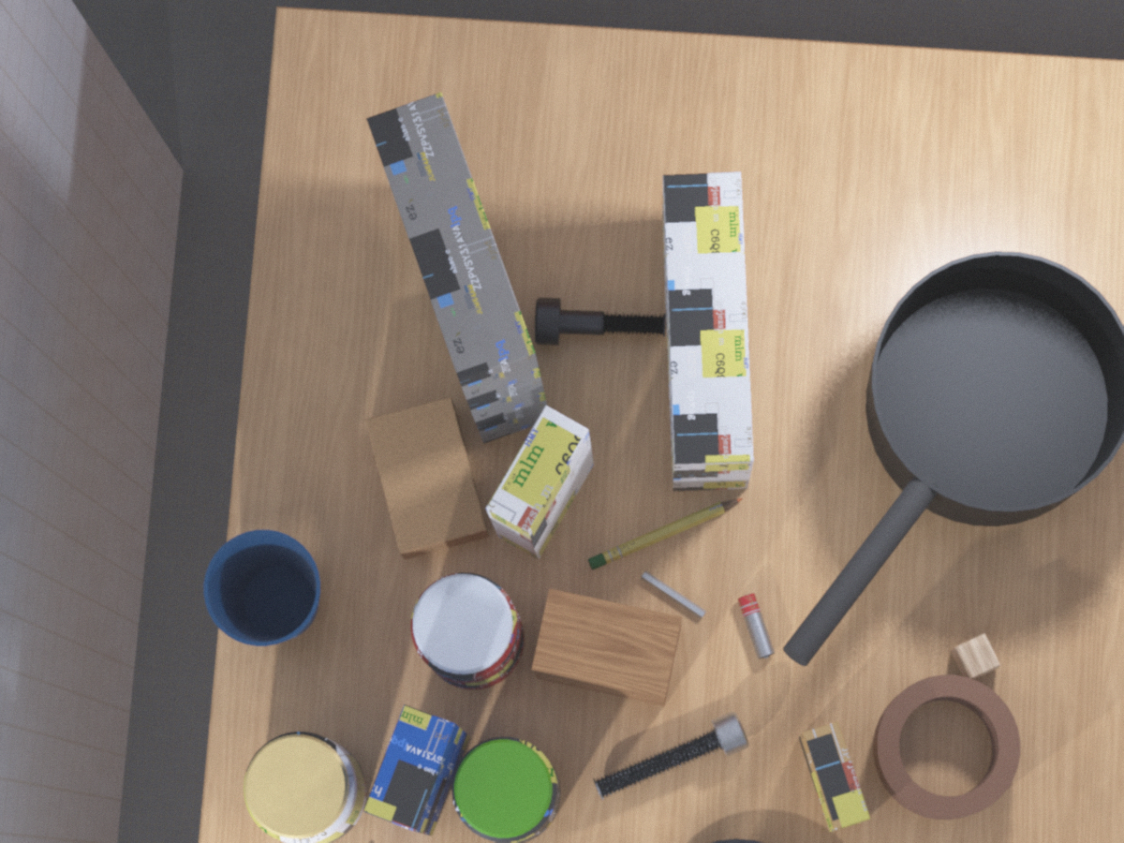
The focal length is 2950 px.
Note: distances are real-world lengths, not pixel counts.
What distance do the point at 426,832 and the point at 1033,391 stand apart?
59.1 cm

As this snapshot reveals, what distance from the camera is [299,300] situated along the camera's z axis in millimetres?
2376

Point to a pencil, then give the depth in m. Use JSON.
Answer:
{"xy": [660, 533], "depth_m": 2.327}

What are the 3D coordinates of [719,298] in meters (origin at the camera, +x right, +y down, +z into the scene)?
(0.118, -0.092, 2.213)

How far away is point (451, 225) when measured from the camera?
6.828 ft

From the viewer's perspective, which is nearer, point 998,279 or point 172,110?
point 998,279

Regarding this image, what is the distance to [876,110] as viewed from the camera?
7.826 ft

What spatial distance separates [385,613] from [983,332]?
1.719ft

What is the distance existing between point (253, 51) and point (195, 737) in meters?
0.71

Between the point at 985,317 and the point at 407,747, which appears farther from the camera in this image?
the point at 985,317

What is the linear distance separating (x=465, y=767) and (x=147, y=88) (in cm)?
112.6

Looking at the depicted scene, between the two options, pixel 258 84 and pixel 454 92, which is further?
pixel 258 84

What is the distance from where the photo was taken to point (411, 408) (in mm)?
2315

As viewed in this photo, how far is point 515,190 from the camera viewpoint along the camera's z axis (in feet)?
7.82

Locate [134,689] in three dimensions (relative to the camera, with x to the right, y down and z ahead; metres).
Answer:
(-0.431, 0.270, 2.974)

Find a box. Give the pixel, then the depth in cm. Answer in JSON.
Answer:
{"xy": [834, 776], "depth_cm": 221.9}

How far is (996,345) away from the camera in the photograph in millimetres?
2347

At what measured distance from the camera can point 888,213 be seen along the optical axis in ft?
7.78

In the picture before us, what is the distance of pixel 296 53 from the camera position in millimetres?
2409
